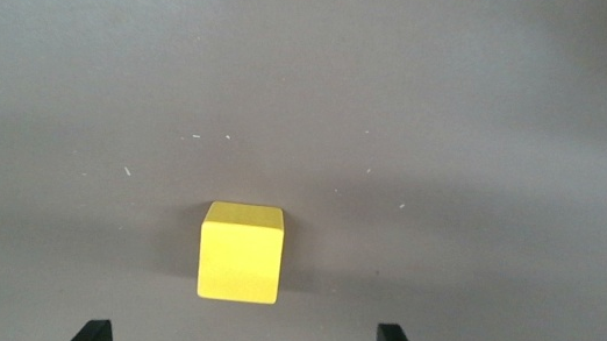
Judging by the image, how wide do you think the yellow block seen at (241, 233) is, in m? approx. 0.049 meters
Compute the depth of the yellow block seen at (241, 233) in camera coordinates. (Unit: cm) approx. 27.4 centimeters
